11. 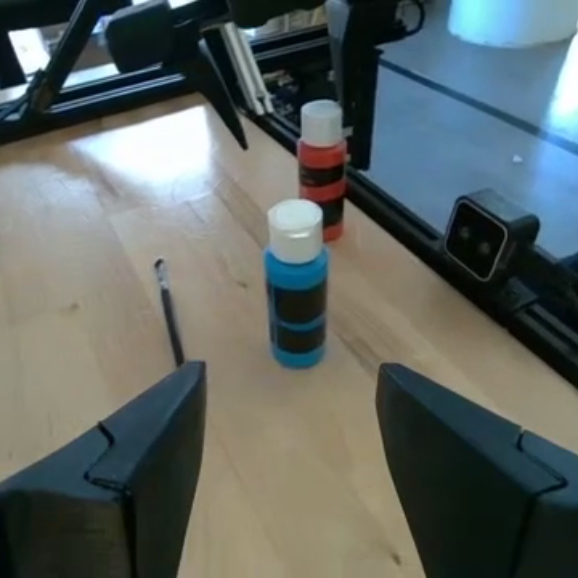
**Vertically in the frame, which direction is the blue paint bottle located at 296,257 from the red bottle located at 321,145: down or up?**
down

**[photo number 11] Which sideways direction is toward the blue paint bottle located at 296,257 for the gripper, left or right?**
right

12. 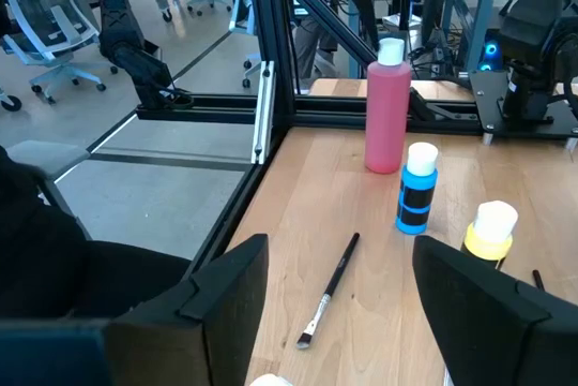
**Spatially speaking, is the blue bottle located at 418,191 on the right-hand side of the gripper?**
yes

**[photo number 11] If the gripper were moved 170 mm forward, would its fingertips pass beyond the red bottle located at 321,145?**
no

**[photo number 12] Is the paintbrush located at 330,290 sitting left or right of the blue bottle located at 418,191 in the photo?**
left

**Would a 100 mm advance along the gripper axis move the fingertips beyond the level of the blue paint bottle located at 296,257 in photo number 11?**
no

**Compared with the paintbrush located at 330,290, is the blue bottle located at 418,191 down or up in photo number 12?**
up

